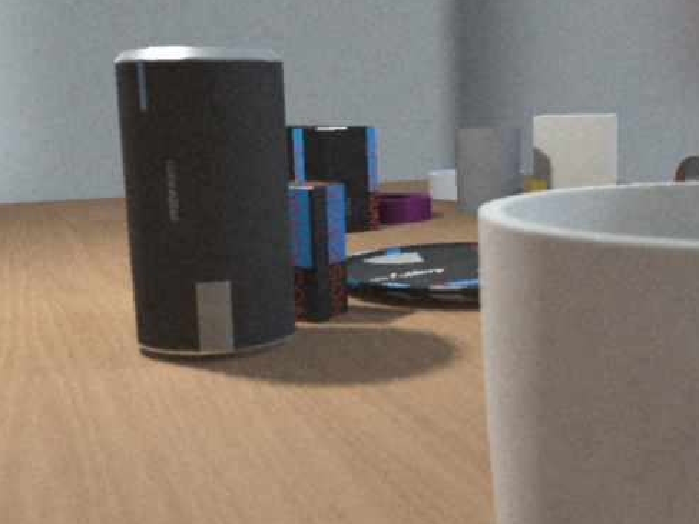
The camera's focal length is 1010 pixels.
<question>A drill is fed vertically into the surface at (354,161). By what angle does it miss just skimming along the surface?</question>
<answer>About 0 degrees.</answer>
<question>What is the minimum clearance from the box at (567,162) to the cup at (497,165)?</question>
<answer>About 31 millimetres.</answer>
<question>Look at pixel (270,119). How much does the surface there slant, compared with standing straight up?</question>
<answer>About 0 degrees.</answer>
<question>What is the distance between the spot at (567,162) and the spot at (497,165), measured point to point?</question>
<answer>About 92 millimetres.</answer>
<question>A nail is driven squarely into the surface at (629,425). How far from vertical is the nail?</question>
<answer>About 88 degrees.</answer>
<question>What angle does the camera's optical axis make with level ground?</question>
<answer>About 9 degrees.</answer>
